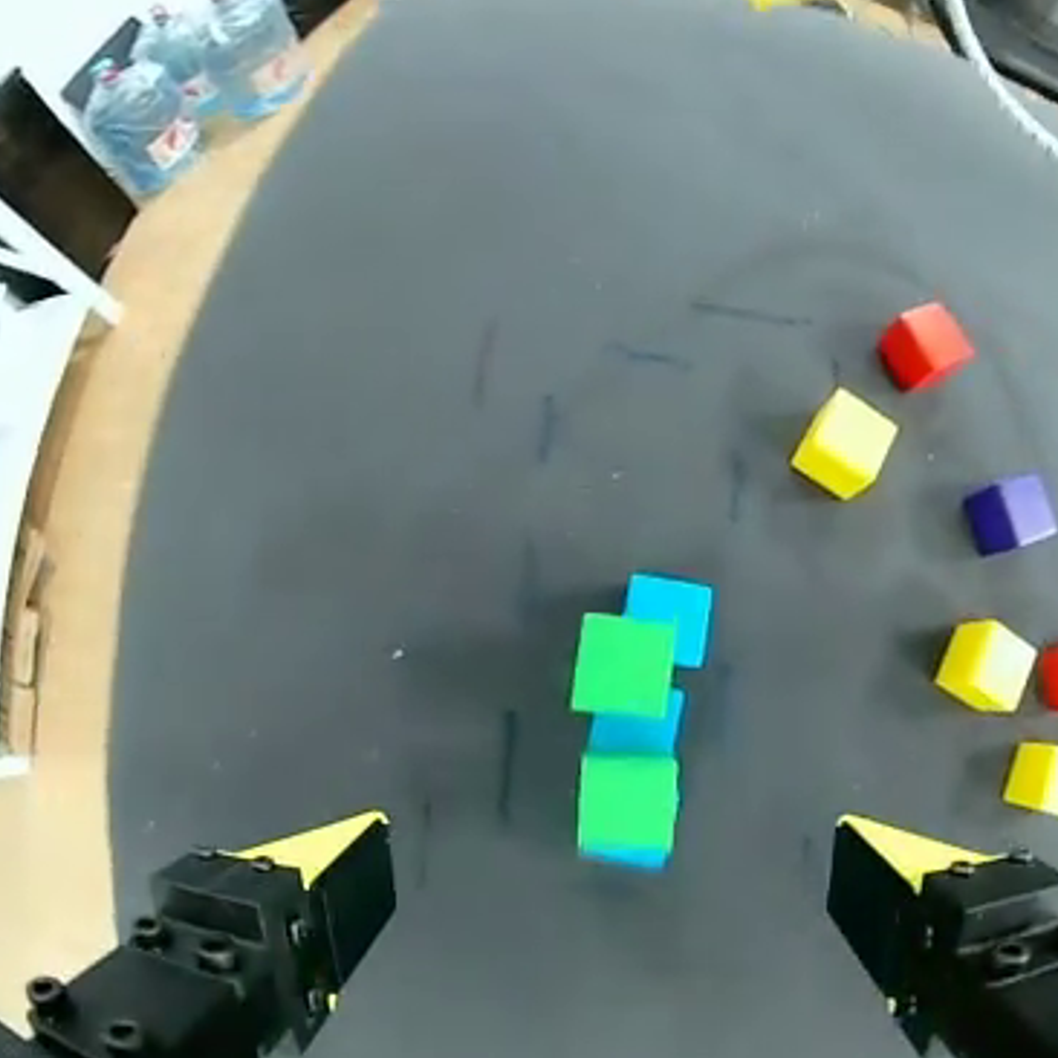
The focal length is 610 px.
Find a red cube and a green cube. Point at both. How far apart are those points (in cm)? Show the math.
Red cube: pixel (923, 345), depth ≈ 23.3 cm
Green cube: pixel (622, 660), depth ≈ 18.9 cm
Difference across the image ≈ 19.4 cm
Depth difference = 23.3 - 18.9 = 4.4 cm
Total distance = √(difference across the image² + depth difference²) = √(19.4² + 4.4²) = 19.9 cm
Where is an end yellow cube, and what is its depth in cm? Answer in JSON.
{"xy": [990, 660], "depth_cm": 22.0}
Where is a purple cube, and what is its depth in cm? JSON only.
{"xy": [1007, 515], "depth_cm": 22.7}
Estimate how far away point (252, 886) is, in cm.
6.7
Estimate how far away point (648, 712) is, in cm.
18.7
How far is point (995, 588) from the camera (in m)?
0.254
